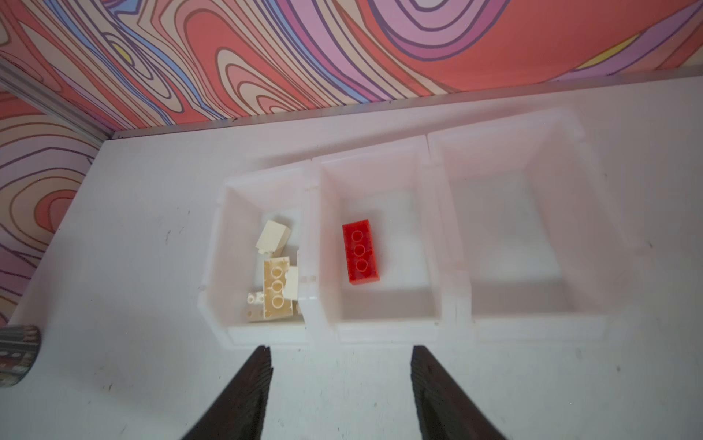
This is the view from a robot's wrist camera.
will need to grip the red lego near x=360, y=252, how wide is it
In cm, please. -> I'd say 3.1 centimetres.
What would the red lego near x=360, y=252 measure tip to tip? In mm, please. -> It measures roughly 65 millimetres.
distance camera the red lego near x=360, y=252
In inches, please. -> The red lego near x=360, y=252 sits about 11.0 inches away.
